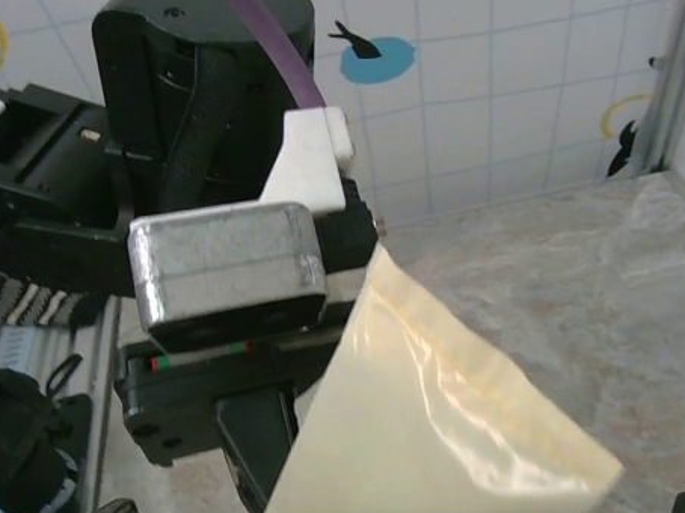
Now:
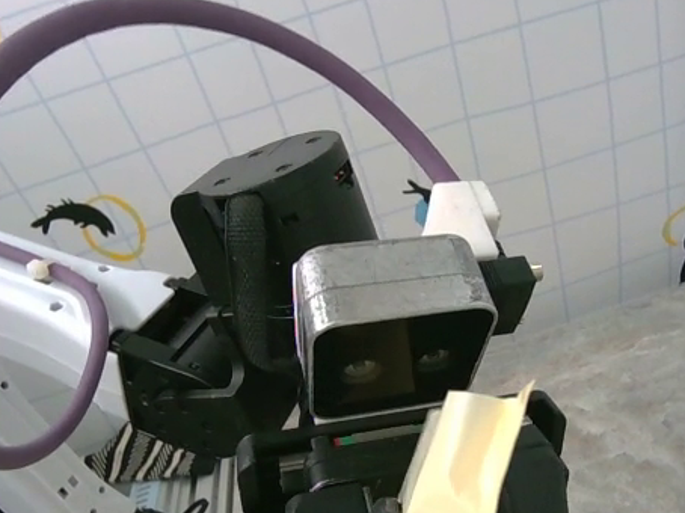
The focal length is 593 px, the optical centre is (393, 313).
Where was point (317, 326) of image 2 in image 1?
moved
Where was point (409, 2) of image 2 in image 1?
out of view
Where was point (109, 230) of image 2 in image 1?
out of view
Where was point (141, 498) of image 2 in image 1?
[13, 344]
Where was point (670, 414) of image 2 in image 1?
[568, 317]
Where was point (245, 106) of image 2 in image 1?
out of view
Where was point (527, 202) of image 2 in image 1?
[466, 68]
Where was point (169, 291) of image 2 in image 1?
moved
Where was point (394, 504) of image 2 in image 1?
on the gripper
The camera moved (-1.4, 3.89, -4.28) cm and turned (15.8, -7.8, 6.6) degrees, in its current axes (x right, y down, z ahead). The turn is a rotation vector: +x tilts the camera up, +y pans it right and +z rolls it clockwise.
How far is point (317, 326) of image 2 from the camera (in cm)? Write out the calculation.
Match in image 1: it moved, so can't triangulate
Estimated depth: about 12.8 cm
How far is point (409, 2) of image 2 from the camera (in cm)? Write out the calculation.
Match in image 1: out of view, so can't triangulate
Estimated depth: about 61.8 cm
